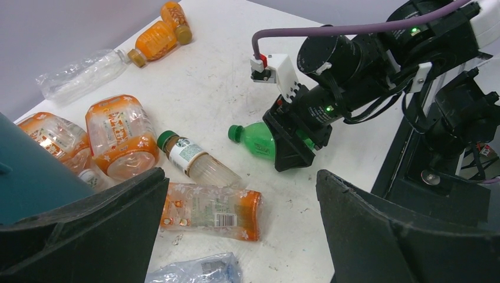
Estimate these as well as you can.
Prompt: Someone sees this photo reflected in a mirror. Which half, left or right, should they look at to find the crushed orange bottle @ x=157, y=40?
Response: Right.

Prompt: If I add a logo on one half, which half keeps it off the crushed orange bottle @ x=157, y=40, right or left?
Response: Right.

